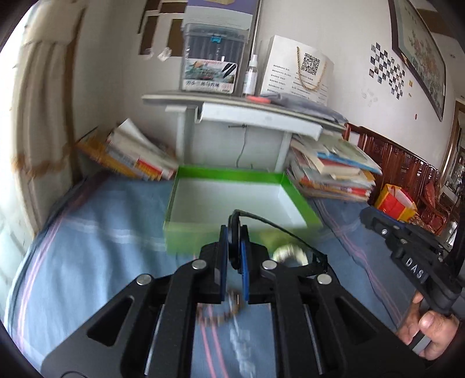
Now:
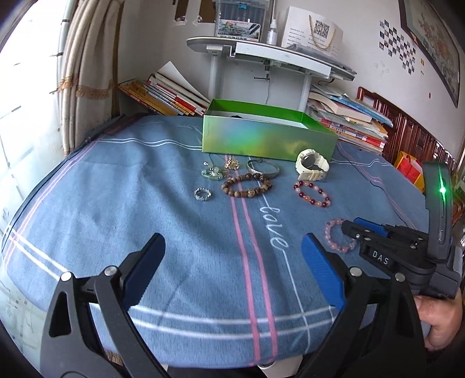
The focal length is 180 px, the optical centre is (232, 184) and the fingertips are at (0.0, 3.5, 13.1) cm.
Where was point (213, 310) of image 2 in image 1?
out of view
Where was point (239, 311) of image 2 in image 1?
out of view
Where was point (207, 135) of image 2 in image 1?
[171, 239]
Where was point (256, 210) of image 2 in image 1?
[227, 340]
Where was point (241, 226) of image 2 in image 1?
[214, 364]
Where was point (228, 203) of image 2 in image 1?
[200, 336]
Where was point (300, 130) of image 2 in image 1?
[278, 223]
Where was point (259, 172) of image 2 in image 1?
[229, 289]
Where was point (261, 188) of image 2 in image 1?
[232, 310]
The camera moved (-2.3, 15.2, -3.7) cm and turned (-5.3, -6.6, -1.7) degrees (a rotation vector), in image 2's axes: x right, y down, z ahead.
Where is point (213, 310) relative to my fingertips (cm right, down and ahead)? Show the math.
Match in image 1: out of view, so can't triangulate
Depth ≈ 11.9 cm
Right of the camera ≈ -1.5 cm
Down from the camera ≈ 10.2 cm
From the fingertips = (right, down, depth) - fingertips = (-1.5, 10.2, 11.9) - (0.0, 3.5, 13.1) = (-1.5, 6.7, -1.2) cm
Is that point where the fingertips would close? no
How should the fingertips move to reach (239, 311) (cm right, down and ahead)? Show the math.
Match in image 1: out of view, so can't triangulate
Depth ≈ 12.0 cm
Right of the camera ≈ 0.6 cm
Down from the camera ≈ 10.4 cm
From the fingertips = (right, down, depth) - fingertips = (0.6, 10.4, 12.0) - (0.0, 3.5, 13.1) = (0.6, 6.9, -1.1) cm
Is that point where the fingertips would close? no
